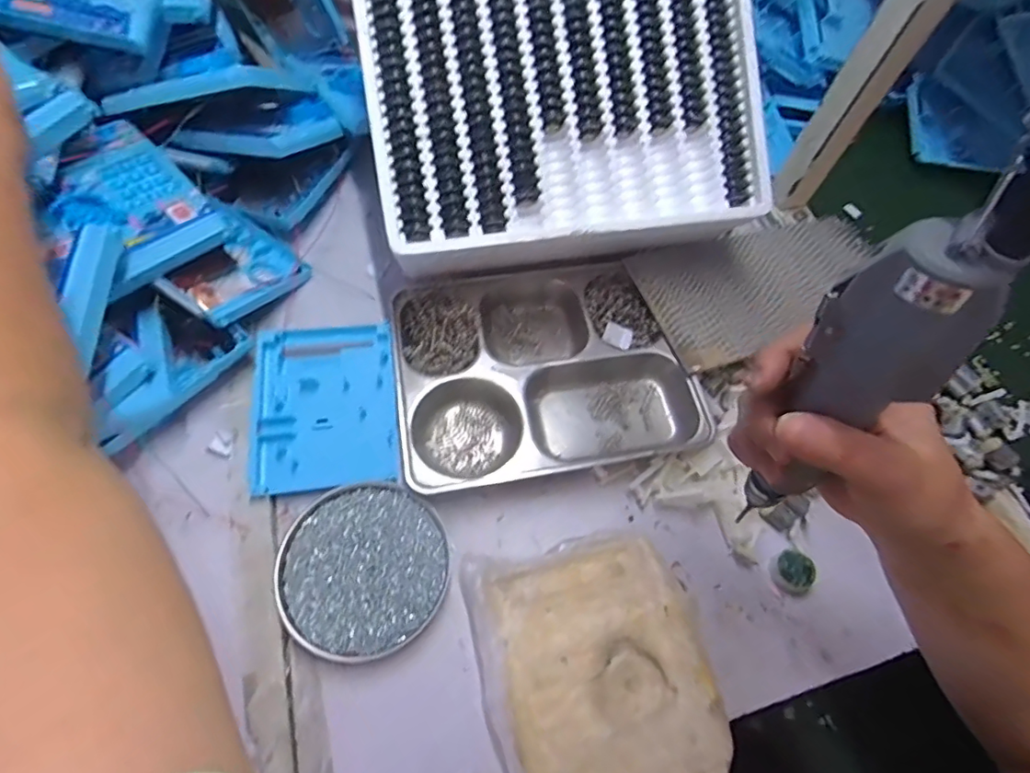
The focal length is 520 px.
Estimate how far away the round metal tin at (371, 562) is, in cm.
43.4
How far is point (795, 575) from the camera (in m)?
0.448
